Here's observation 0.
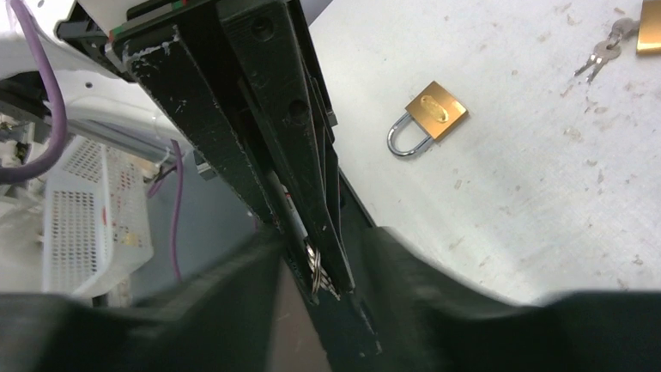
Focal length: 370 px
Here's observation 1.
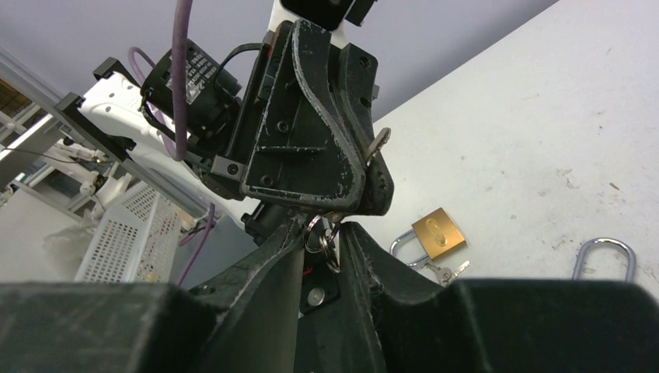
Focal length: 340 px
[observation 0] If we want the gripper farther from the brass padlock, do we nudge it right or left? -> left
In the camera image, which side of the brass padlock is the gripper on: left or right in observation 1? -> left
